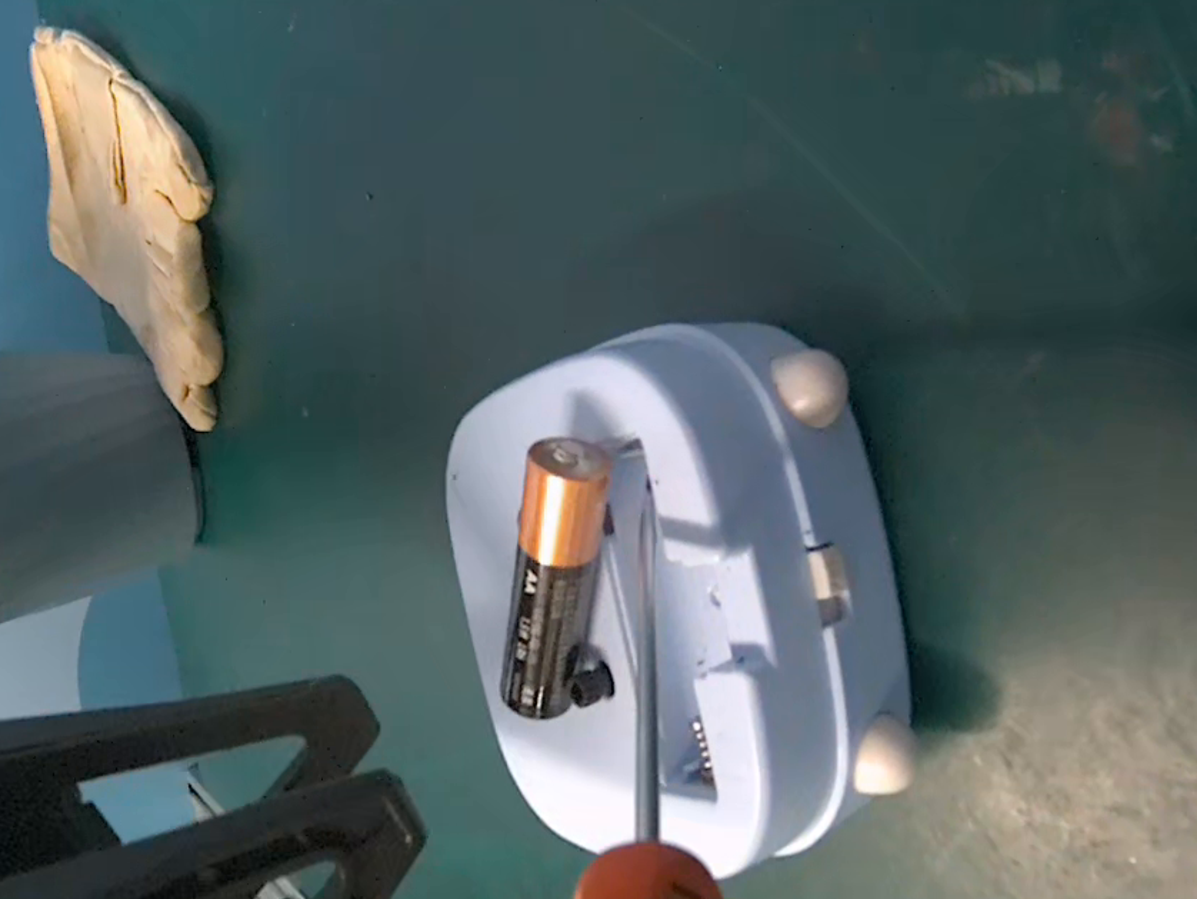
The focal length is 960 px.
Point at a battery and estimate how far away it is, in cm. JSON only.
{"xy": [567, 465], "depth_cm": 16.5}
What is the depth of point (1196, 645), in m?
0.130
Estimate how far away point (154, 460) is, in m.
0.487
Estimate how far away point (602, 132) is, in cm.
20.1
